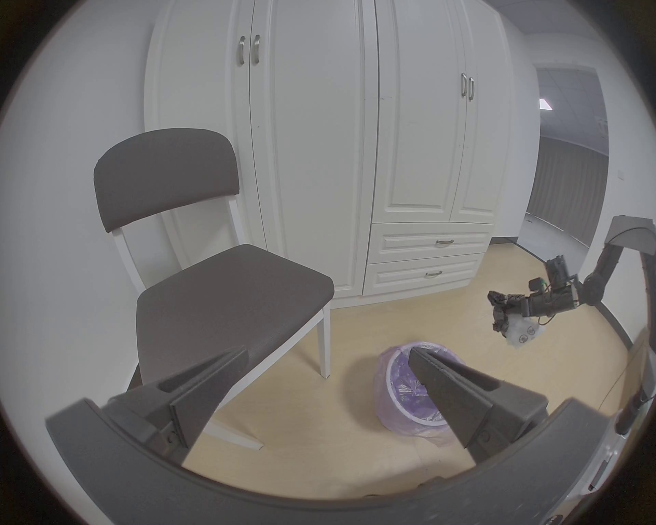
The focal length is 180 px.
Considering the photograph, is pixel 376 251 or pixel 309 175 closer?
pixel 309 175

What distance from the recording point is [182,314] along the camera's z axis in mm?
270

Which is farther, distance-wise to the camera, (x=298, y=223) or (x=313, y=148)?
(x=298, y=223)

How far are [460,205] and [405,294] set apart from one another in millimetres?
533

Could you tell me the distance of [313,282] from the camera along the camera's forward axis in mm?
366

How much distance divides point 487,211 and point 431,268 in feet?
1.446

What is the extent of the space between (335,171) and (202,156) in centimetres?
39.9

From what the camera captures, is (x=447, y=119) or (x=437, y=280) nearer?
(x=447, y=119)

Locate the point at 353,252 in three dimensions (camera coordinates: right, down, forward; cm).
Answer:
(10.8, -4.4, 71.8)

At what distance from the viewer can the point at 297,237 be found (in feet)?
2.128

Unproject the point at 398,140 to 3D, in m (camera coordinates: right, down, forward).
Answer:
(0.246, -0.423, 0.509)

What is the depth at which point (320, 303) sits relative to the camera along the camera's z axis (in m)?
0.322

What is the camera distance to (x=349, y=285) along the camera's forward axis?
80.8cm

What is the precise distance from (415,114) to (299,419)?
1093mm

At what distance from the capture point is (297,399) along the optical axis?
0.506m

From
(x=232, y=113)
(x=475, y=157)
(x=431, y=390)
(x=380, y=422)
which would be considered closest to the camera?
(x=431, y=390)

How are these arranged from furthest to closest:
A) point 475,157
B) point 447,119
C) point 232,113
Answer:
point 475,157, point 447,119, point 232,113

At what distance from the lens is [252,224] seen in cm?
59.2

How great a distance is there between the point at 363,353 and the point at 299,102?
3.006 ft

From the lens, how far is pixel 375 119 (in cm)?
46.6

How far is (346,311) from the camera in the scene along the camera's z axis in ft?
2.871

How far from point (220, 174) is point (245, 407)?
0.744 metres

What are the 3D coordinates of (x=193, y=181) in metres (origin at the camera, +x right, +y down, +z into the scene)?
(-0.346, -0.211, 0.363)
